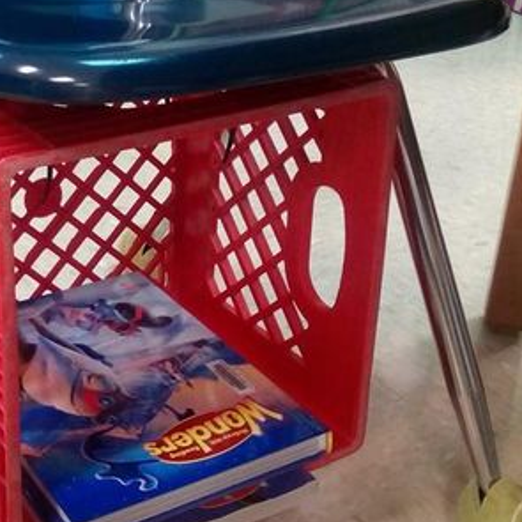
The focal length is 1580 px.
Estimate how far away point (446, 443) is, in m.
1.381
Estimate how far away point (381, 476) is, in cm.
134.1
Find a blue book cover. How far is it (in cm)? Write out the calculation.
Pixel: (142, 406)
Edges: (22, 367), (326, 448)
Span in pixels = √((326 − 22)² + (448 − 367)²) = 315 px
True span ≈ 25.3 cm
Distance = focal length × true span / span in pixels = 1580 × 25.3 / 315 = 126.9 cm
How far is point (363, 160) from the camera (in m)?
1.273
